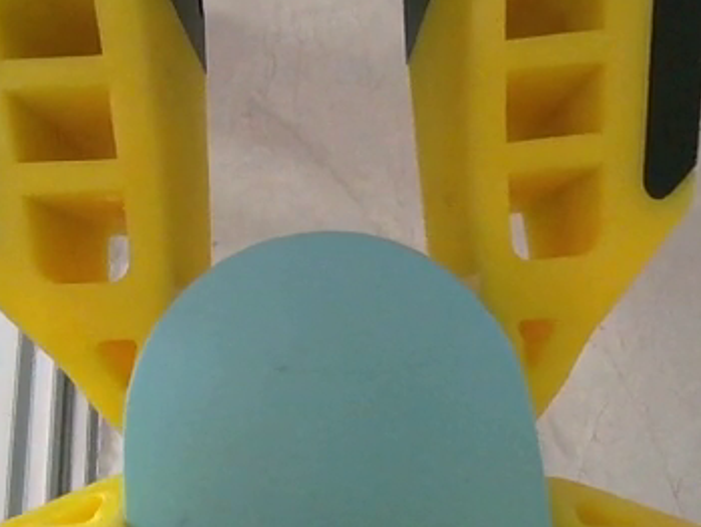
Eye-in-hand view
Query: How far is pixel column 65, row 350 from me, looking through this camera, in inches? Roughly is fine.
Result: About 3 in from the camera.
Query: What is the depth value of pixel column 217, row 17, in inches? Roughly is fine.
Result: Somewhere near 17 in.
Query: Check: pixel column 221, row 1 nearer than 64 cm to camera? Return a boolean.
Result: true
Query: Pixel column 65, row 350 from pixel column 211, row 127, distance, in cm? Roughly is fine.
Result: Around 33 cm.
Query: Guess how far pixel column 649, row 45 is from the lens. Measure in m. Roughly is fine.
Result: 0.08 m.
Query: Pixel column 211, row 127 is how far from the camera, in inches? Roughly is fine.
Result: About 16 in from the camera.
